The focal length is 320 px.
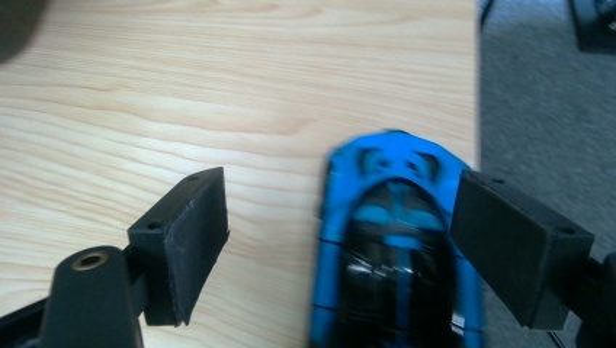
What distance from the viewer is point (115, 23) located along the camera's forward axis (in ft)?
0.780

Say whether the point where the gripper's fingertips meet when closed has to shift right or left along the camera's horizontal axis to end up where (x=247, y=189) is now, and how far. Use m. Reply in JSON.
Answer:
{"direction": "left", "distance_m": 0.040}

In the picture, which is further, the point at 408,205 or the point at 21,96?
the point at 21,96

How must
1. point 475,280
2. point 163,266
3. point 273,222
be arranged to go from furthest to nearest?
point 273,222 > point 475,280 > point 163,266

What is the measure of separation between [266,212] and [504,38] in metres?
1.162

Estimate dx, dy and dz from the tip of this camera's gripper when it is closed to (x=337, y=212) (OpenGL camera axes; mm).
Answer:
(4, -10, -20)

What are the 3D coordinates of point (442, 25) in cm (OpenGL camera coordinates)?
(9.0, 10.0, -21.0)

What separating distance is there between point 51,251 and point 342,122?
166mm

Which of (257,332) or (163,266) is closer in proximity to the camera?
(163,266)

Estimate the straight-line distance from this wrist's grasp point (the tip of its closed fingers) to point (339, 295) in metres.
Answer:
0.039

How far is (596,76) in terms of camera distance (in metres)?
0.914

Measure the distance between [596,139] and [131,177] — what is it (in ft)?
3.538

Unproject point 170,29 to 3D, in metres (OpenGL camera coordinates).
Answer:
(-0.100, 0.106, -0.230)

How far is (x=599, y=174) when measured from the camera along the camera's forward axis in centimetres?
78.1

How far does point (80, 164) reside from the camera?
0.597ft

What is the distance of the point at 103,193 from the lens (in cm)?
17.2

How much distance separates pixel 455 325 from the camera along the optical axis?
11.1 centimetres

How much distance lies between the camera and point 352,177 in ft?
0.460

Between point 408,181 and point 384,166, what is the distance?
13 millimetres

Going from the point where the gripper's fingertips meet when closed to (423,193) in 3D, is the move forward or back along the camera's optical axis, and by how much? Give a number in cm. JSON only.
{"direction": "forward", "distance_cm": 2.2}

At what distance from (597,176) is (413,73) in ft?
2.897

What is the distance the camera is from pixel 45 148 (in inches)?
7.44

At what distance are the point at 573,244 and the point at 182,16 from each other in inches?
10.35

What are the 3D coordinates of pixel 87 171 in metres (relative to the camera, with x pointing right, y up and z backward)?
(-0.126, 0.001, -0.179)

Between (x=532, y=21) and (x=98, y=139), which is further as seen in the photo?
(x=532, y=21)

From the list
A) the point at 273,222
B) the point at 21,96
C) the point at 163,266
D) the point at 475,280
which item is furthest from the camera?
the point at 21,96

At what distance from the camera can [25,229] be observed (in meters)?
0.166
